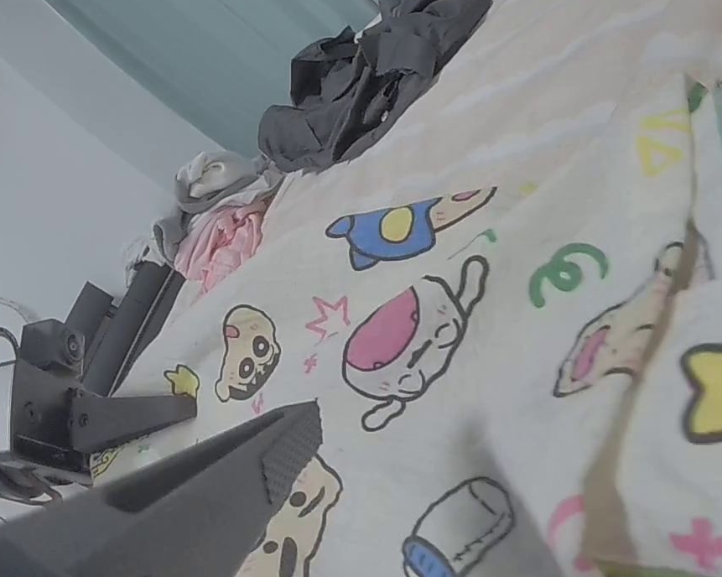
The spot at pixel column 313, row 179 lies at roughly 58.1 centimetres from the camera.
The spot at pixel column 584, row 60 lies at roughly 19.5 centimetres from the camera.
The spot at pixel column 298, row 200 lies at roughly 58.5 centimetres from the camera.
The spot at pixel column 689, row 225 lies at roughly 6.8 centimetres from the camera.
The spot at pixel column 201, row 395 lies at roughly 22.8 centimetres from the camera.
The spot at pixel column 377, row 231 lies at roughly 16.2 centimetres from the camera.
